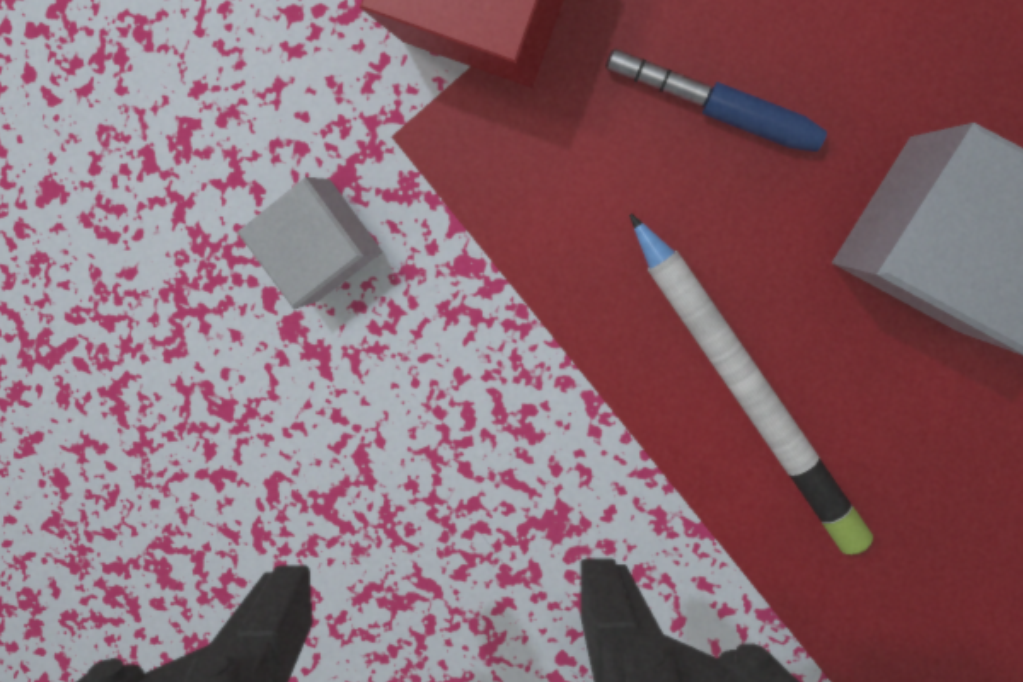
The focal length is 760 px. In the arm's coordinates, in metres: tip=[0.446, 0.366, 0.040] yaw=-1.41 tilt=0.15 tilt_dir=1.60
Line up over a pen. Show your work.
Pen: at (754, 393)
Spot straight below the gripper: (509, 441)
Gap right in the image ≈ 0.071 m
Gap up in the image ≈ 0.019 m
Image right, in the arm's axes = (cos(yaw), sin(yaw)) = (cos(-1.41), sin(-1.41)) = (0.160, -0.987)
Image up, in the arm's axes = (-sin(yaw), cos(yaw)) = (0.987, 0.160)
Move = gap right · image right + gap up · image up = 0.071 · (0.160, -0.987) + 0.019 · (0.987, 0.160) = (0.030, -0.067) m
Goal = tip + move = (0.446, 0.366) + (0.030, -0.067) = (0.476, 0.299) m
Length of the move = √(0.030² + (-0.067)²) = 0.073 m
Lined up before moving (within 0.02 m)? 0.073 ≥ 0.02, so no
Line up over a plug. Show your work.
Plug: at (723, 103)
Spot straight below the gripper: (509, 441)
Gap right in the image ≈ 0.062 m
Gap up in the image ≈ 0.098 m
Image right, in the arm's axes = (cos(yaw), sin(yaw)) = (cos(-1.41), sin(-1.41)) = (0.160, -0.987)
Image up, in the arm's axes = (-sin(yaw), cos(yaw)) = (0.987, 0.160)
Move = gap right · image right + gap up · image up = 0.062 · (0.160, -0.987) + 0.098 · (0.987, 0.160) = (0.107, -0.046) m
Goal = tip + move = (0.446, 0.366) + (0.107, -0.046) = (0.553, 0.320) m
Length of the move = √(0.107² + (-0.046)²) = 0.116 m
Lined up before moving (within 0.02 m)? 0.116 ≥ 0.02, so no
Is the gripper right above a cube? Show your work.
Cube: at (982, 236)
Spot straight below the gripper: (509, 441)
Gap right in the image ≈ 0.115 m
Gap up in the image ≈ 0.063 m
Image right, in the arm's axes = (cos(yaw), sin(yaw)) = (cos(-1.41), sin(-1.41)) = (0.160, -0.987)
Image up, in the arm's axes = (-sin(yaw), cos(yaw)) = (0.987, 0.160)
Move = gap right · image right + gap up · image up = 0.115 · (0.160, -0.987) + 0.063 · (0.987, 0.160) = (0.081, -0.103) m
Goal = tip + move = (0.446, 0.366) + (0.081, -0.103) = (0.527, 0.263) m
Length of the move = √(0.081² + (-0.103)²) = 0.131 m
Lined up (within 0.02 m)? 0.131 ≥ 0.02, so no
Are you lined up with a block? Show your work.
Block: at (309, 241)
Spot straight below the gripper: (509, 441)
Gap right in the image ≈ -0.053 m
Gap up in the image ≈ 0.063 m
Image right, in the arm's axes = (cos(yaw), sin(yaw)) = (cos(-1.41), sin(-1.41)) = (0.160, -0.987)
Image up, in the arm's axes = (-sin(yaw), cos(yaw)) = (0.987, 0.160)
Move = gap right · image right + gap up · image up = -0.053 · (0.160, -0.987) + 0.063 · (0.987, 0.160) = (0.054, 0.062) m
Goal = tip + move = (0.446, 0.366) + (0.054, 0.062) = (0.500, 0.428) m
Length of the move = √(0.054² + 0.062²) = 0.082 m
Lined up (within 0.02 m)? 0.082 ≥ 0.02, so no
